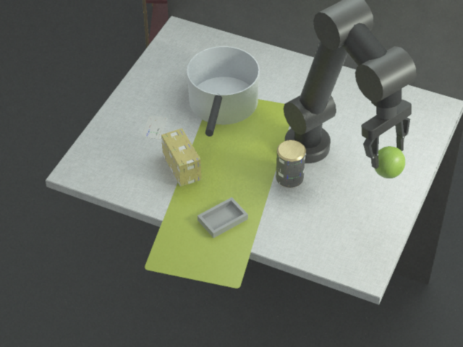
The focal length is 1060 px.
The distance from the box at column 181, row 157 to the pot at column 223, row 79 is 0.40 metres.
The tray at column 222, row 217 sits 2.70 metres from the camera.
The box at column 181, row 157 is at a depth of 2.74 metres.
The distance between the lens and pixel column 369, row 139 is 2.46 metres.
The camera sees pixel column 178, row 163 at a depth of 2.72 metres.
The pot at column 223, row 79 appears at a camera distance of 3.05 metres.
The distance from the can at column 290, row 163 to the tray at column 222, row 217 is 0.22 metres.
